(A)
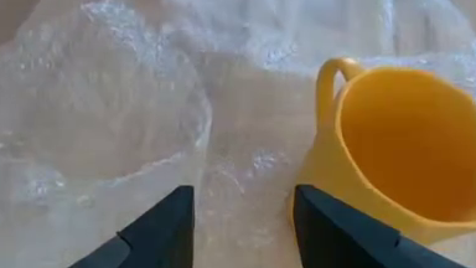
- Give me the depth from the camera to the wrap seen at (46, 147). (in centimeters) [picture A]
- The depth is 26.7cm.
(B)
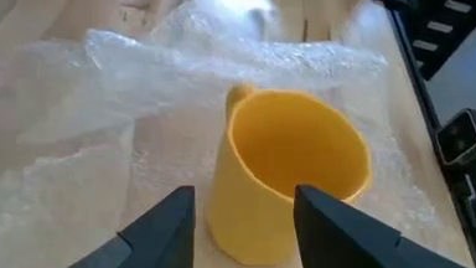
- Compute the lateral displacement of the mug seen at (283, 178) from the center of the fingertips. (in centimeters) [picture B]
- Around 5.3cm right.
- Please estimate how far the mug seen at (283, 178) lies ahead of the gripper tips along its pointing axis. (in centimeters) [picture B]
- The mug seen at (283, 178) is 17.7cm ahead.
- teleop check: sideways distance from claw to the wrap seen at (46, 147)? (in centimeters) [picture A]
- It's 11.2cm left.
